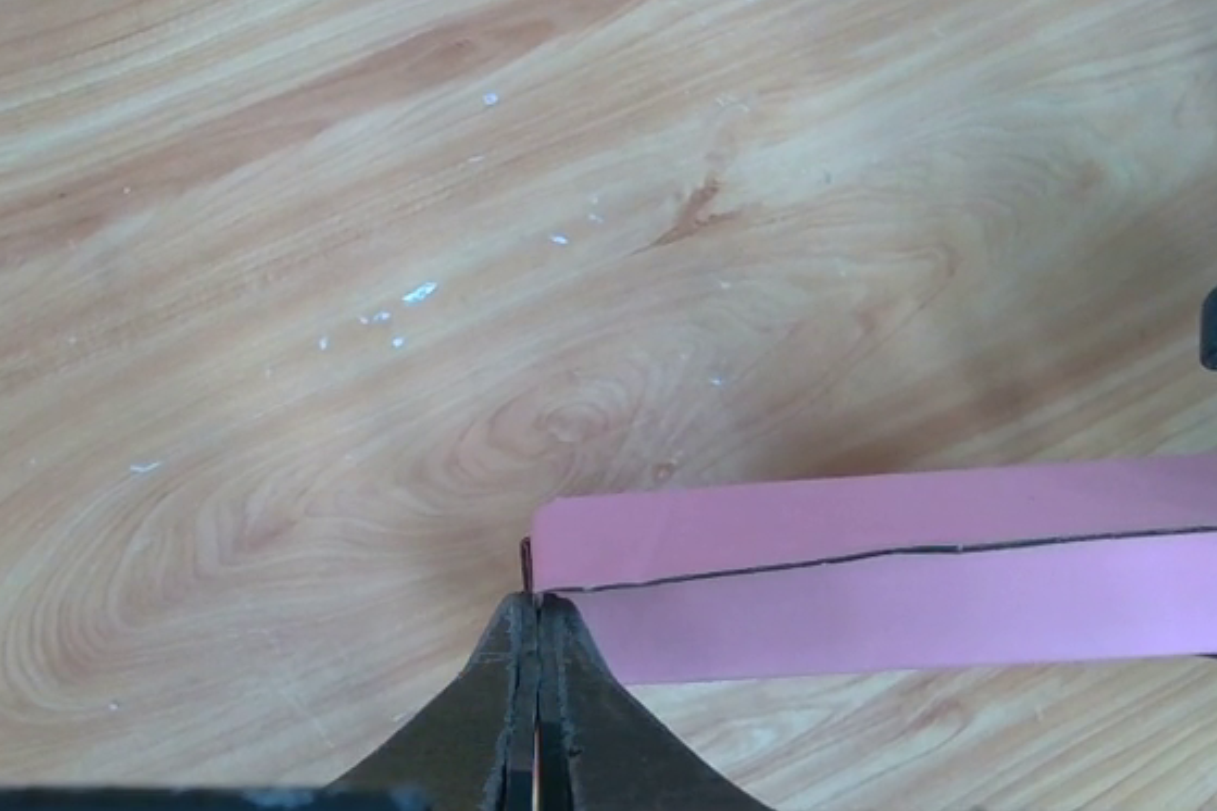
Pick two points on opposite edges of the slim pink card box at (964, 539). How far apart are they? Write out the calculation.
Real size ~ 3.1 cm
Opposite edges: (961, 472), (972, 663)
Size in the image = sqrt((972 - 961)**2 + (663 - 472)**2) = 191 px
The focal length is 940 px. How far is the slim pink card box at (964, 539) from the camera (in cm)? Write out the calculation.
Distance = focal length * real size / size in the image = 940 * 3.1 / 191 = 15.3 cm
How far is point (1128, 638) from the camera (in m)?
0.150
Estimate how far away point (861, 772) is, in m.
0.240
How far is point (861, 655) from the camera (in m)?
0.147
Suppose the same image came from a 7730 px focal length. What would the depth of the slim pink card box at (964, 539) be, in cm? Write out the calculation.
Distance = focal length * real size / size in the image = 7730 * 3.1 / 191 = 125.5 cm
